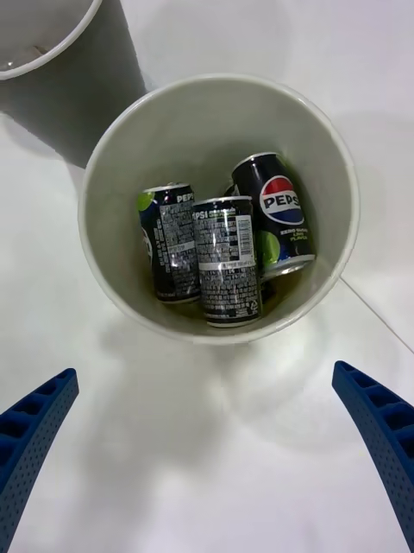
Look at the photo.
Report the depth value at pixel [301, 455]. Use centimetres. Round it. 42 centimetres
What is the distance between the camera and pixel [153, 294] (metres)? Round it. 0.32 metres
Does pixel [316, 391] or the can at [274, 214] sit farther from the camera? pixel [316, 391]
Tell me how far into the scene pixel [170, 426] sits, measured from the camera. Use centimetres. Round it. 45 centimetres
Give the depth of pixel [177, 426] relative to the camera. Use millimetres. 447 millimetres
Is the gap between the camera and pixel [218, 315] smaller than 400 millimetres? yep
